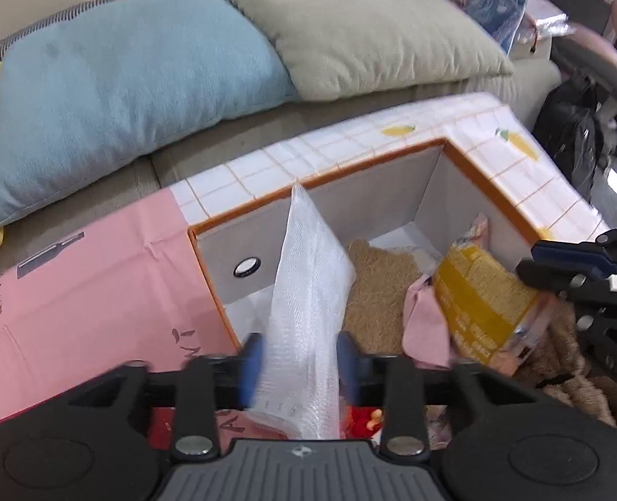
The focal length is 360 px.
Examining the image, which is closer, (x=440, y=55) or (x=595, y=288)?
(x=595, y=288)

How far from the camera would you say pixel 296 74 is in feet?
1.32

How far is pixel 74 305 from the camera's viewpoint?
0.959ft

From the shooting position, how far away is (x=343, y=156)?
1.326 feet

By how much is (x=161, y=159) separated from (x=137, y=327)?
0.24 m

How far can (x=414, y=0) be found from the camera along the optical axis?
19.40 inches

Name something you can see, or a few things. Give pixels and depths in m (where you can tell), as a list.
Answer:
- orange-rimmed box (348, 177): 0.246 m
- white mesh sheet (309, 300)
- pink cloth (425, 324): 0.239 m

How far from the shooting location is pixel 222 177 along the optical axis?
387 mm

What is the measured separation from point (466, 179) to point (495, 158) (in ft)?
0.71

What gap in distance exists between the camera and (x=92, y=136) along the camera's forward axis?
318 millimetres

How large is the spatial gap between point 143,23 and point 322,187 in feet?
1.26

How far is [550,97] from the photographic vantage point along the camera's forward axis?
0.71 metres

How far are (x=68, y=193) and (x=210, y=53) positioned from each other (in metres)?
0.24

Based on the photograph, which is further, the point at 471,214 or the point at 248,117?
the point at 248,117

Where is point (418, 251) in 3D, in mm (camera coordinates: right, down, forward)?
(107, 1, 340)

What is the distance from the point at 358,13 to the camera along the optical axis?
42.7 cm

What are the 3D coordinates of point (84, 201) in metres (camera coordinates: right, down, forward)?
(-0.272, -0.061, 0.375)
